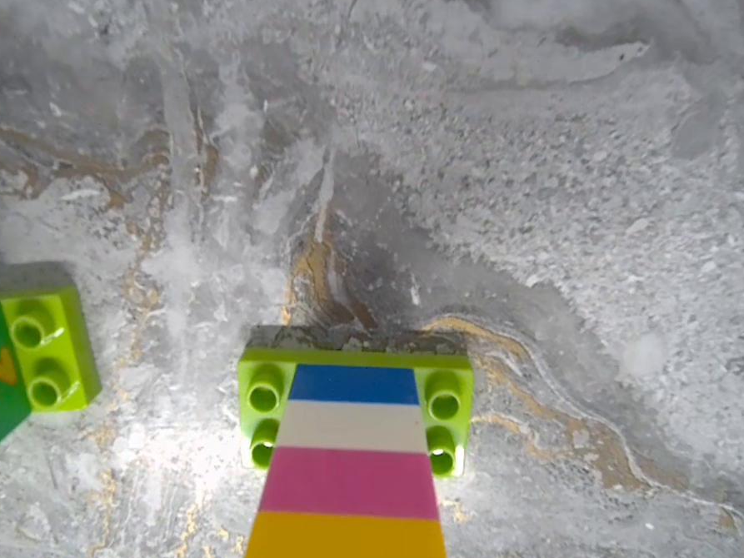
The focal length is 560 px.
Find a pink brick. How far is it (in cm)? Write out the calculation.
Location: (332, 483)
Edges: (266, 478), (433, 486)
Apparent span = sqrt((433 - 266)**2 + (486 - 478)**2) = 167 px
Real span ~ 3.1 cm
Depth = focal length * real span / apparent span = 560 * 3.1 / 167 = 10.4 cm
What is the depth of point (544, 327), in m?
0.155
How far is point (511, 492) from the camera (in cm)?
17.2
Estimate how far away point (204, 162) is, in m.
0.144
